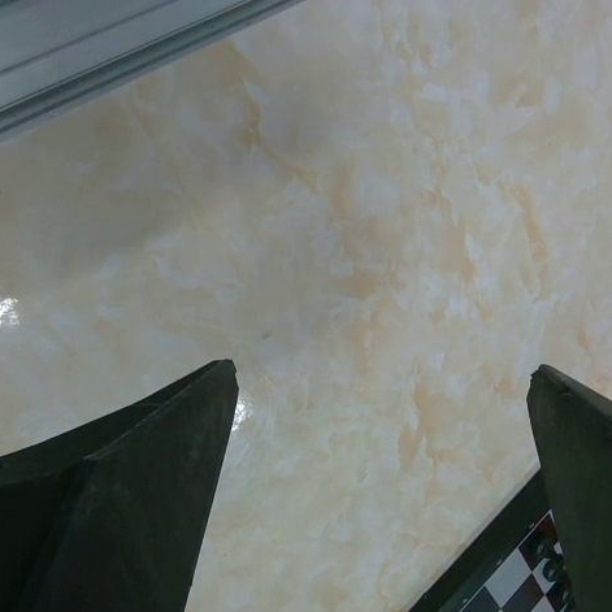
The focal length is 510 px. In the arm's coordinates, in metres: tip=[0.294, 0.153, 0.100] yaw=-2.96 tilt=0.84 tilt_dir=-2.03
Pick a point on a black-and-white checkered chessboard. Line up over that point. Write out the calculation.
Black-and-white checkered chessboard: pixel (517, 594)
Spot straight below the gripper: (272, 321)
Offset right in the image: about 0.157 m
Offset up in the image: about -0.209 m
Image right, in the arm's axes = (cos(yaw), sin(yaw)) = (cos(-2.96), sin(-2.96)) = (-0.984, -0.181)
Image up, in the arm's axes = (-sin(yaw), cos(yaw)) = (0.181, -0.984)
Move = offset right * image right + offset up * image up = 0.157 * (-0.984, -0.181) + (-0.209) * (0.181, -0.984) = (-0.192, 0.177) m
Goal = tip + move = (0.294, 0.153) + (-0.192, 0.177) = (0.102, 0.330) m
Length of the move = sqrt((-0.192)^2 + 0.177^2) = 0.261 m
Lined up before the move (within 0.02 m)? 0.261 >= 0.02, so no
